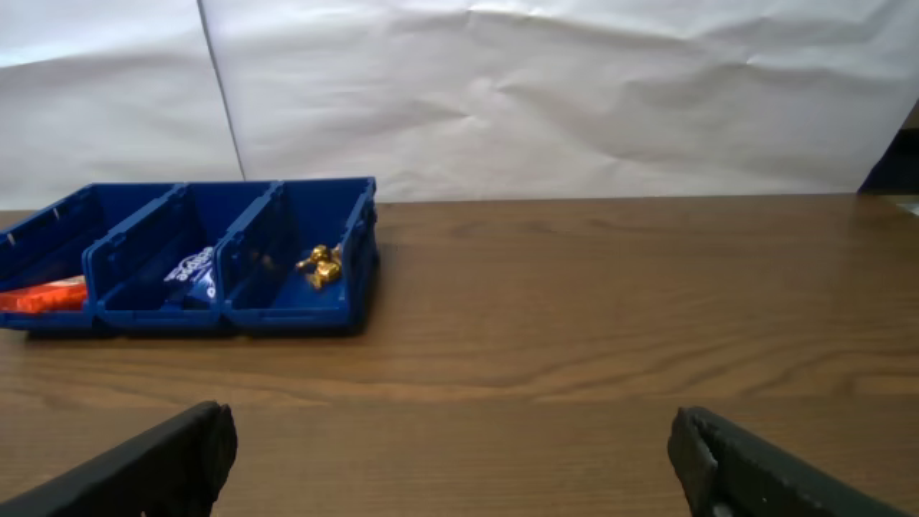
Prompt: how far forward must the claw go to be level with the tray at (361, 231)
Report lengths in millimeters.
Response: 294 mm

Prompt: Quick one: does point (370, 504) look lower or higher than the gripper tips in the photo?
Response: Lower

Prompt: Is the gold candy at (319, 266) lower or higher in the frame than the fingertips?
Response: Higher

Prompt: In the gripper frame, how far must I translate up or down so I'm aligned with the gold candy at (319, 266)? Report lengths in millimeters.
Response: Down by 145 mm

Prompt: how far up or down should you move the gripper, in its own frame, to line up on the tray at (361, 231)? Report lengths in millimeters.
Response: Down by 94 mm

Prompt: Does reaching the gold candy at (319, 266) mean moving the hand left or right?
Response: Left

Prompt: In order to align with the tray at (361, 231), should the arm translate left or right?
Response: Left

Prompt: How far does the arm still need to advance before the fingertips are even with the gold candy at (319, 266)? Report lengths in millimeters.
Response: 324 mm

